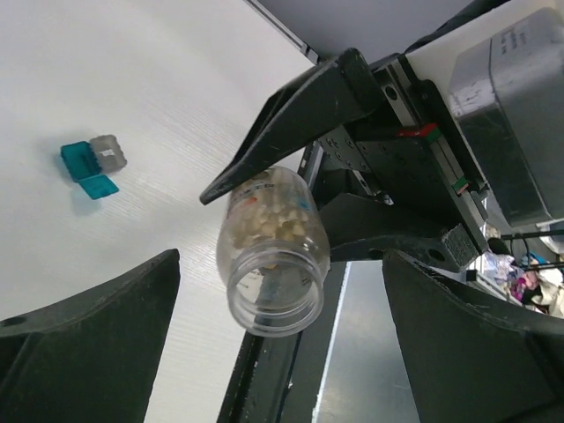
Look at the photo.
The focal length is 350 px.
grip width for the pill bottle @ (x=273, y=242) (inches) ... 1.9
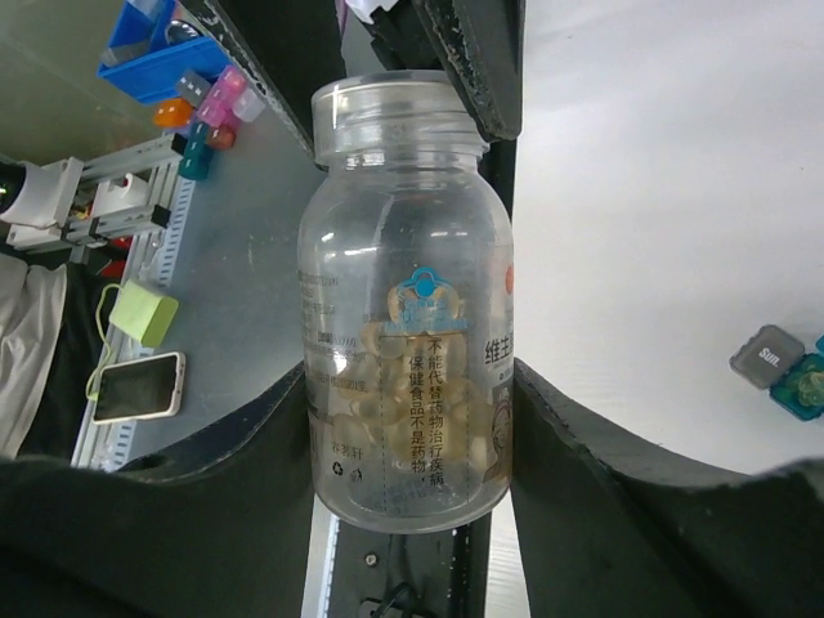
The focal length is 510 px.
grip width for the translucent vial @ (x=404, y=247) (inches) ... 1.8
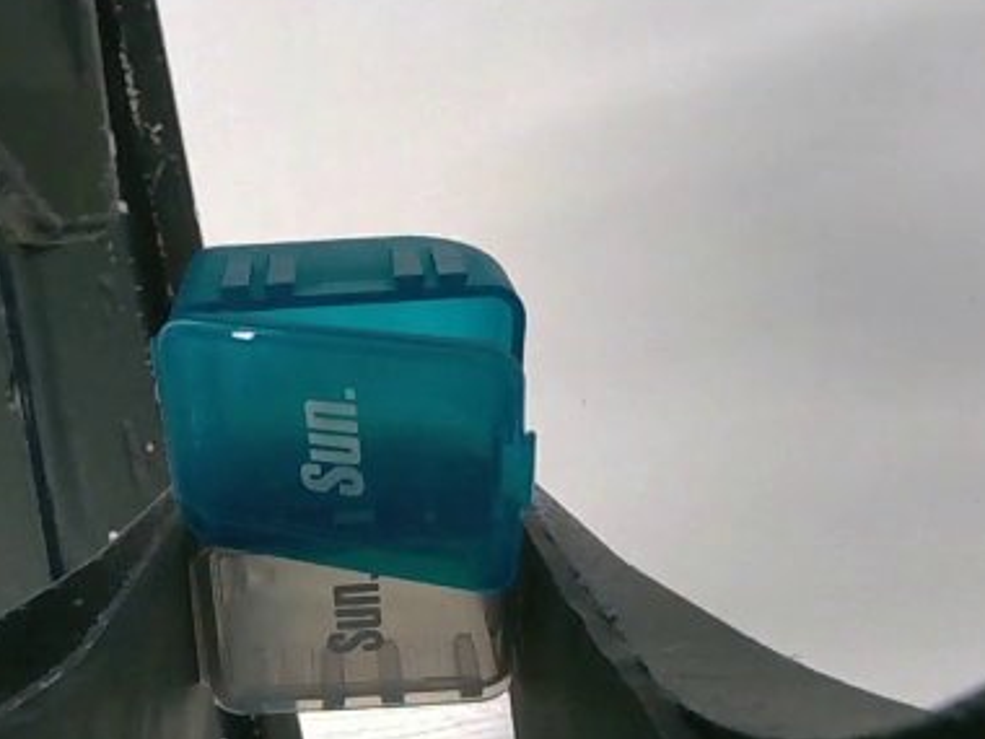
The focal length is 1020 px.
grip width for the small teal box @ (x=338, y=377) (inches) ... 1.6
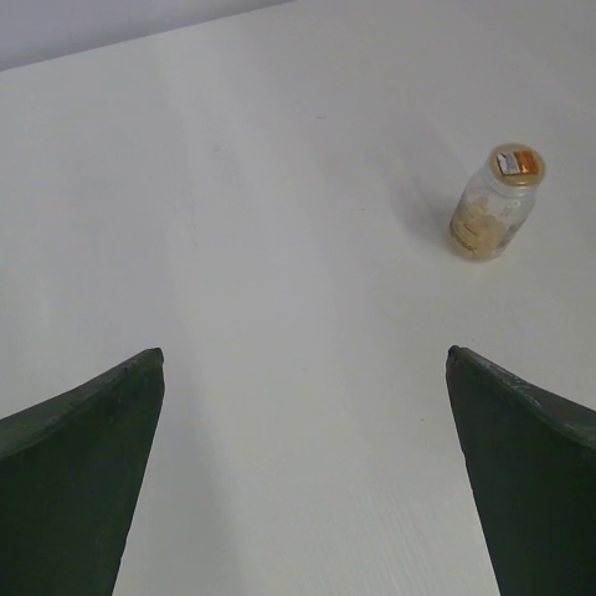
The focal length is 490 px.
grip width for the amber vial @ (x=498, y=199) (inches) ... 1.9
